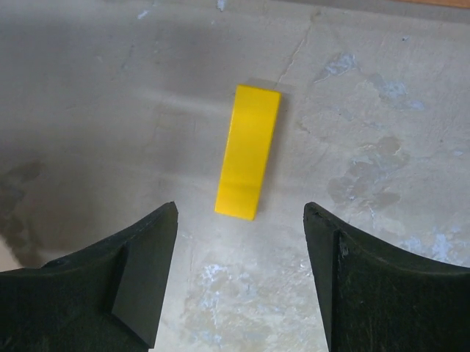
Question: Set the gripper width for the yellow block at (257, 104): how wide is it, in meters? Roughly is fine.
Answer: Probably around 0.03 meters.

